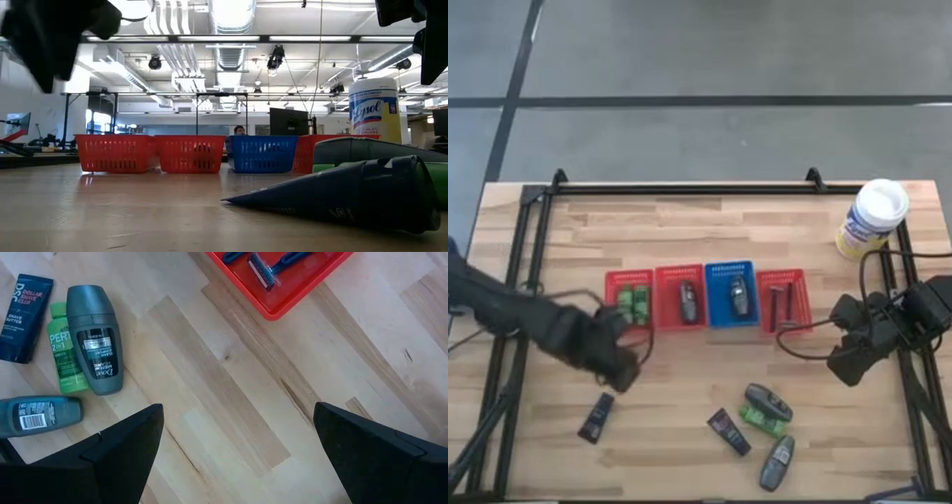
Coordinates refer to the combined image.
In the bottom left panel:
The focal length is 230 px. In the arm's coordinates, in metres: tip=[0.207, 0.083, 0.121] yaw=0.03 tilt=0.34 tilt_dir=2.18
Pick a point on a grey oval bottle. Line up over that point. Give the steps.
Grey oval bottle: pixel (94, 340)
Where the gripper would land: (258, 386)
Gap right in the picture ≈ -0.156 m
Gap up in the picture ≈ 0.047 m
Picture right, in the arm's axes = (cos(yaw), sin(yaw)) = (cos(0.03), sin(0.03)) = (1.000, 0.030)
Picture up, in the arm's axes = (-sin(yaw), cos(yaw)) = (-0.030, 1.000)
Move = gap right × picture right + gap up × picture up = -0.156 × (1.000, 0.030) + 0.047 × (-0.030, 1.000) = (-0.157, 0.042) m
New position = tip + move = (0.207, 0.083) + (-0.157, 0.042) = (0.050, 0.125) m
Length of the move = √((-0.157)² + 0.042²) = 0.163 m
Lined up before moving (within 0.02 m)? 0.163 ≥ 0.02, so no
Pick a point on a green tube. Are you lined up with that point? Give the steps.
Green tube: pixel (63, 353)
Where the gripper would land: (258, 386)
Gap right in the picture ≈ -0.201 m
Gap up in the picture ≈ 0.034 m
Picture right, in the arm's axes = (cos(yaw), sin(yaw)) = (cos(0.03), sin(0.03)) = (1.000, 0.030)
Picture up, in the arm's axes = (-sin(yaw), cos(yaw)) = (-0.030, 1.000)
Move = gap right × picture right + gap up × picture up = -0.201 × (1.000, 0.030) + 0.034 × (-0.030, 1.000) = (-0.202, 0.028) m
New position = tip + move = (0.207, 0.083) + (-0.202, 0.028) = (0.005, 0.111) m
Length of the move = √((-0.202)² + 0.028²) = 0.204 m
Lined up (within 0.02 m)? 0.204 ≥ 0.02, so no
